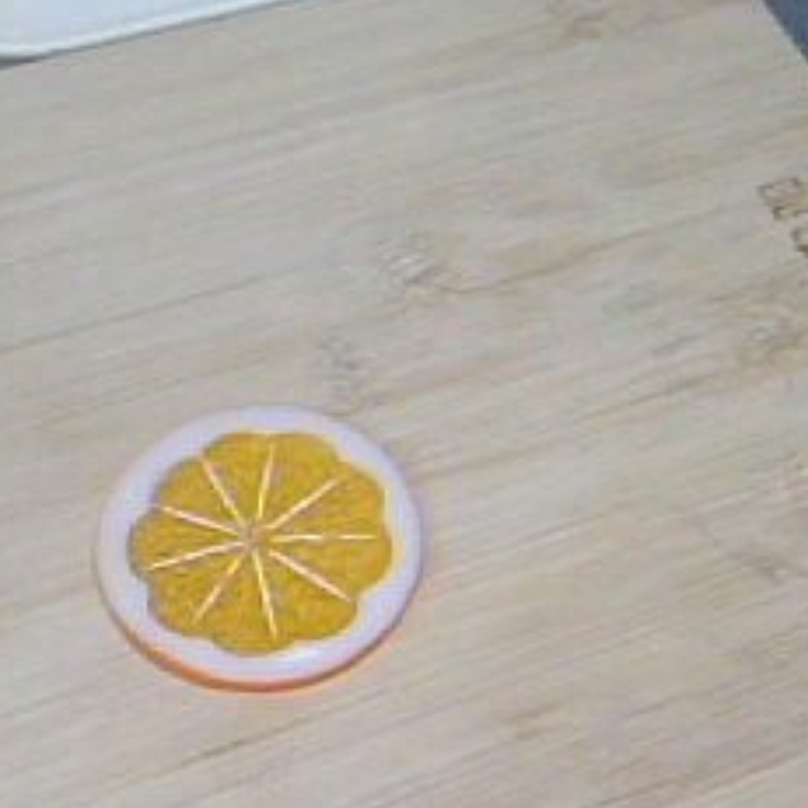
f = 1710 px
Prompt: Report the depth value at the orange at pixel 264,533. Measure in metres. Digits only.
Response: 0.304

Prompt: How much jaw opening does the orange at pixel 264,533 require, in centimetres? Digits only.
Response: 5.6

